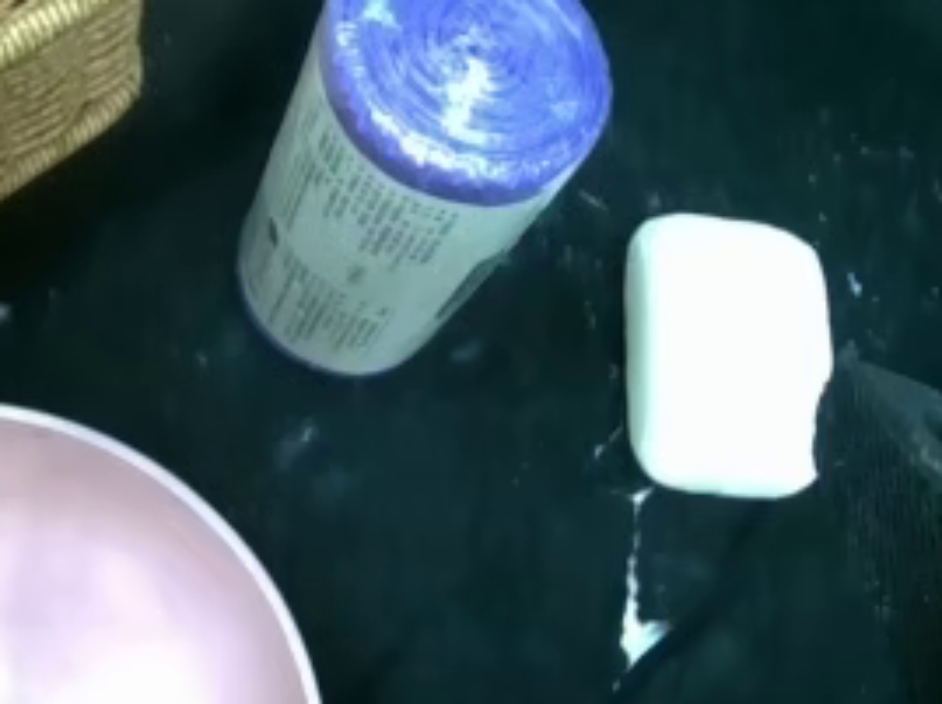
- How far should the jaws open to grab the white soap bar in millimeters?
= 64
